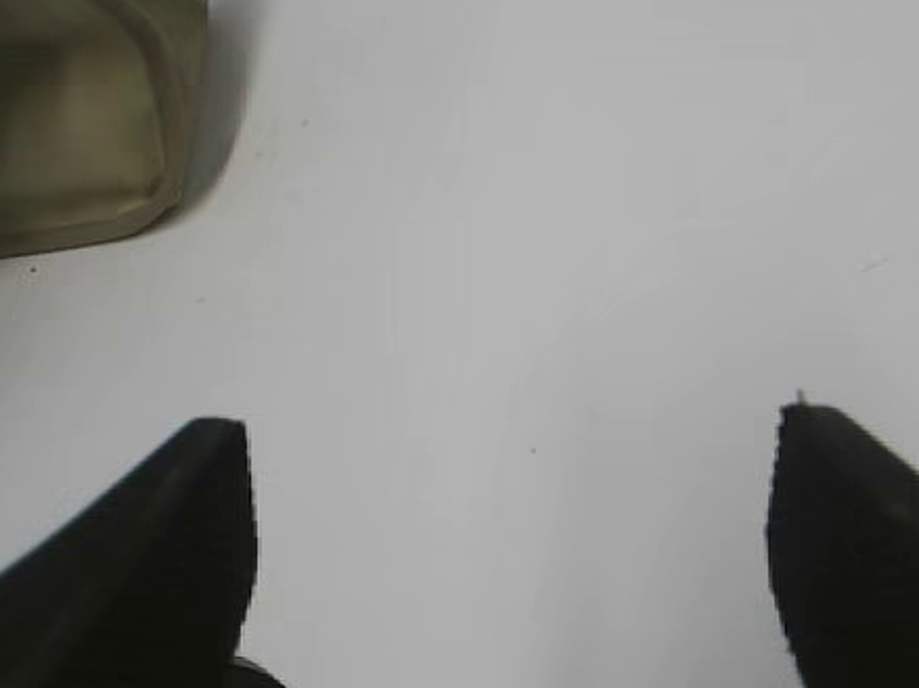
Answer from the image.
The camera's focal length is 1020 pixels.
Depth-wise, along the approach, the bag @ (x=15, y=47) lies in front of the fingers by twelve inches.
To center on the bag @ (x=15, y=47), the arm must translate left.
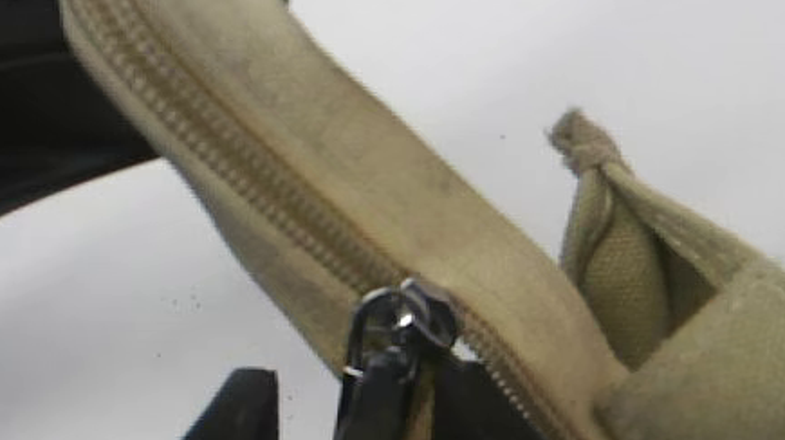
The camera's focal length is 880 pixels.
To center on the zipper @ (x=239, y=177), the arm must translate left.
